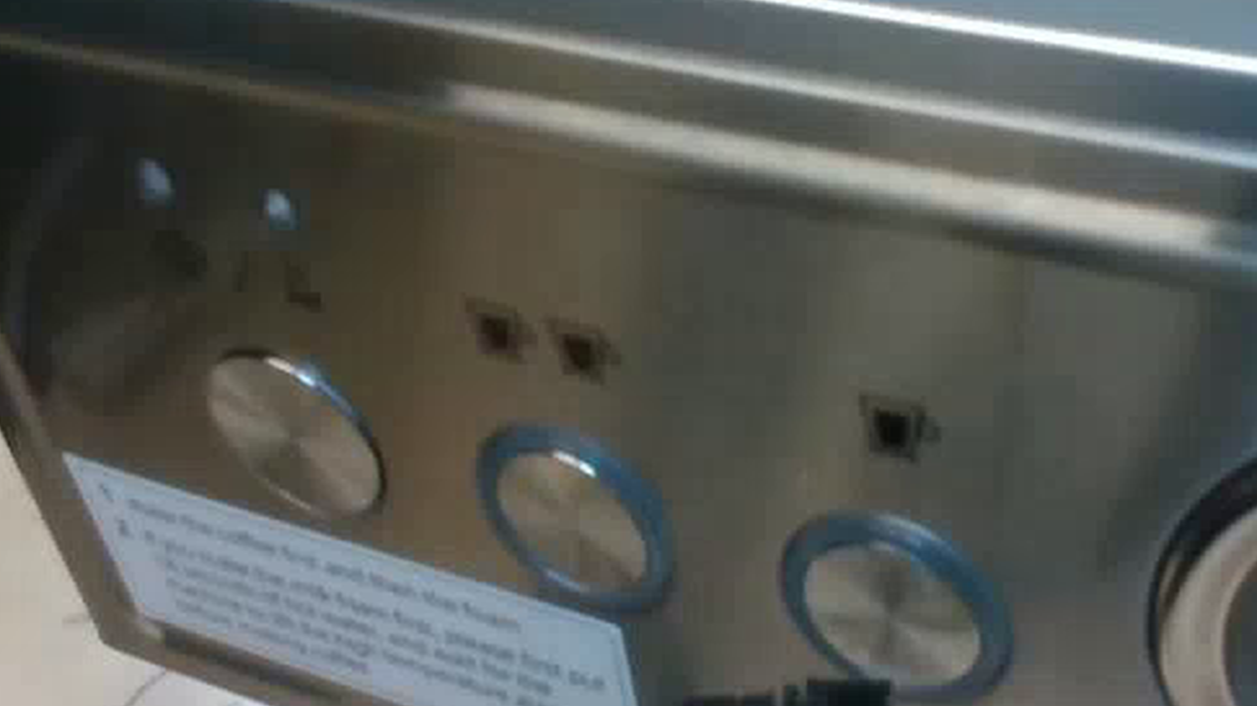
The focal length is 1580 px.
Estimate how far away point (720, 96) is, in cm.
10.5
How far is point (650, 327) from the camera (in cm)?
12.1
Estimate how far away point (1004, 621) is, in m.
0.123
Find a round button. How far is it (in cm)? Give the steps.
Pixel: (293, 430)
Edge pixels: (223, 361), (368, 506)
Apparent span = sqrt((368 - 223)**2 + (506 - 361)**2) = 205 px
Physical span ~ 1.9 cm
Depth = focal length * physical span / apparent span = 1580 * 1.9 / 205 = 14.6 cm
